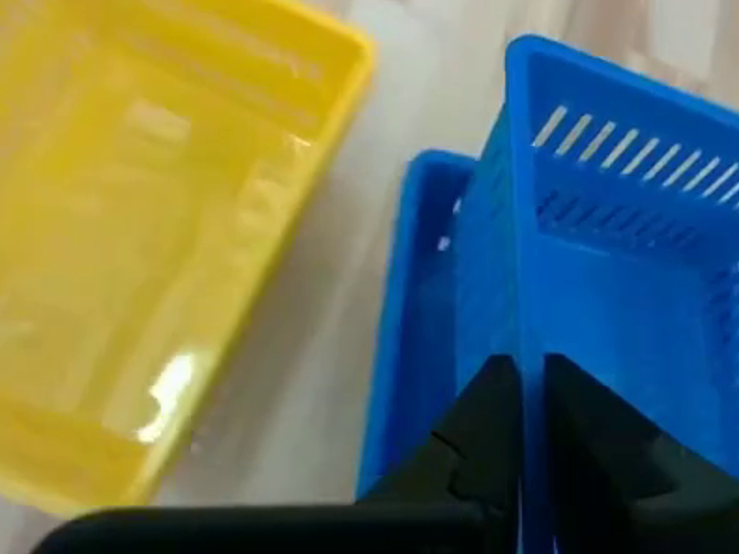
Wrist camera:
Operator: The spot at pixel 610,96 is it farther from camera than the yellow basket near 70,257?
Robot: no
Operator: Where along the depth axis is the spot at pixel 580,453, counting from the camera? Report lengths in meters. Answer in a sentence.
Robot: Seen from the camera, the spot at pixel 580,453 lies at a depth of 0.069 m.
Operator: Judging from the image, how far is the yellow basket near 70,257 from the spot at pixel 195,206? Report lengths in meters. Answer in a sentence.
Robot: The vector from the yellow basket near 70,257 to the spot at pixel 195,206 has a length of 0.044 m.
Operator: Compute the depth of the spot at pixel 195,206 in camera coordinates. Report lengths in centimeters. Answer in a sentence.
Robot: The distance between the lens and the spot at pixel 195,206 is 23.6 cm.
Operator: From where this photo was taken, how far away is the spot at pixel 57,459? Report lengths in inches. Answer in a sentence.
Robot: From the viewpoint of this photo, the spot at pixel 57,459 is 7.3 in away.
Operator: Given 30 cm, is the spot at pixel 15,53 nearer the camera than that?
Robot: yes
